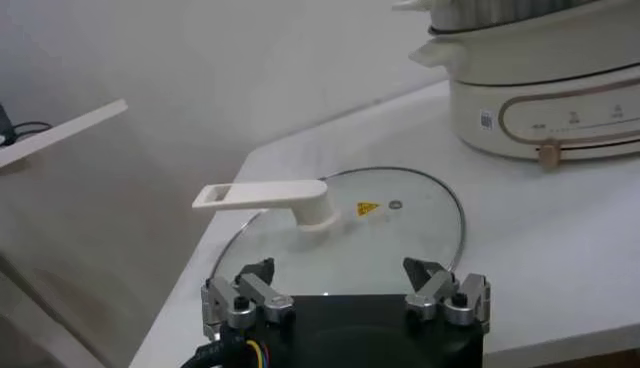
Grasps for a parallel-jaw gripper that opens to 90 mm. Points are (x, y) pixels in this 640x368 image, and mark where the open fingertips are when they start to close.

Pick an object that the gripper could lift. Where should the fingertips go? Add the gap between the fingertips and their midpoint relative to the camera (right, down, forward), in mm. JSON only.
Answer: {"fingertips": [[352, 220], [416, 207]], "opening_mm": 72, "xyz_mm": [67, 30, 366]}

